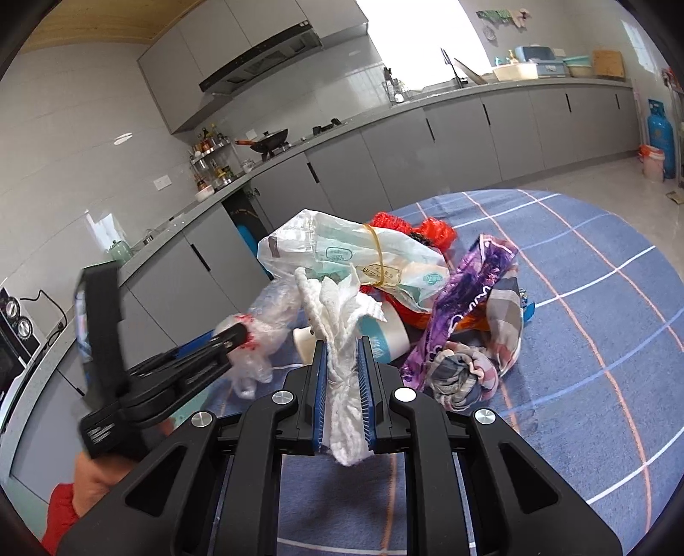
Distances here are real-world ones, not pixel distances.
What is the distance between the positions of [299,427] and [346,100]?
2.284 m

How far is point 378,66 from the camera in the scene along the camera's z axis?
1591 mm

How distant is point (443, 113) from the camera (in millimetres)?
1320

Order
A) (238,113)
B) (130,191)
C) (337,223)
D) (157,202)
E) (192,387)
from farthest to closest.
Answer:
(238,113), (157,202), (130,191), (337,223), (192,387)

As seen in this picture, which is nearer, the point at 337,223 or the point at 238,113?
the point at 337,223

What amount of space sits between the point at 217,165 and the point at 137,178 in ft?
2.878

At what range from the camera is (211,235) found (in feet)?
3.906

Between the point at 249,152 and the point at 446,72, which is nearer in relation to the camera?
the point at 446,72

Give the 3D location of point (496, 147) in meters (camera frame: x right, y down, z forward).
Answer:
(1.079, -0.906, 1.392)

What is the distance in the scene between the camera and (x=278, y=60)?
4.977 ft

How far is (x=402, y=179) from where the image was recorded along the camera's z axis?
161.6cm

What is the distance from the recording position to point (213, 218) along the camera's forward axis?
4.043 feet

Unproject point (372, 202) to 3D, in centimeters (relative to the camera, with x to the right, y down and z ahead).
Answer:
(23.2, -53.2, 172.9)

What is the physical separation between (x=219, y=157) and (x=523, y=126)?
2.507 meters

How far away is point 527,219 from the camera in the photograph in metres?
0.294

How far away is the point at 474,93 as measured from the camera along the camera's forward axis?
1.199 metres

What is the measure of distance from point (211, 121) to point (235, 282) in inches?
66.91
